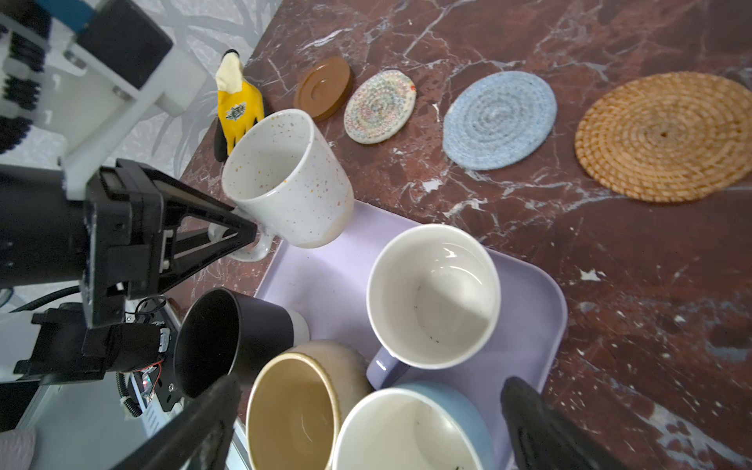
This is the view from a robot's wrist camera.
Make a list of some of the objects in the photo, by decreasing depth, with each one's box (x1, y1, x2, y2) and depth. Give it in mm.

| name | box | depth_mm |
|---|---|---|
| yellow black glove | [215, 49, 264, 161] | 494 |
| brown round coaster | [293, 56, 352, 122] | 420 |
| multicolored woven coaster | [344, 70, 416, 144] | 355 |
| lavender tray | [256, 201, 567, 470] | 316 |
| black cup | [174, 287, 299, 398] | 280 |
| light blue woven coaster | [443, 71, 557, 170] | 271 |
| beige mug | [246, 340, 373, 470] | 233 |
| light blue mug | [332, 382, 494, 470] | 220 |

